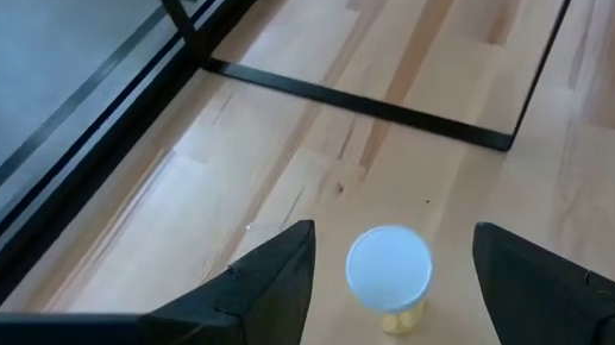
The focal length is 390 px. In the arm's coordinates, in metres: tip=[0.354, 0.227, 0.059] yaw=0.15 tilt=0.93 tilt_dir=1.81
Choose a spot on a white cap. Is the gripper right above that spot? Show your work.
White cap: pixel (388, 275)
Where the gripper would land: (403, 252)
Offset right in the picture ~ -0.005 m
Offset up in the picture ~ -0.006 m
Picture right, in the arm's axes = (cos(yaw), sin(yaw)) = (cos(0.15), sin(0.15)) = (0.989, 0.149)
Picture up, in the arm's axes = (-sin(yaw), cos(yaw)) = (-0.149, 0.989)
Move = offset right * picture right + offset up * picture up = -0.005 * (0.989, 0.149) + (-0.006) * (-0.149, 0.989) = (-0.004, -0.007) m
Target = tip + move = (0.354, 0.227) + (-0.004, -0.007) = (0.350, 0.220) m
Length of the move = sqrt((-0.004)**2 + (-0.007)**2) = 0.008 m
Lined up (within 0.02 m)? 0.008 < 0.02, so yes
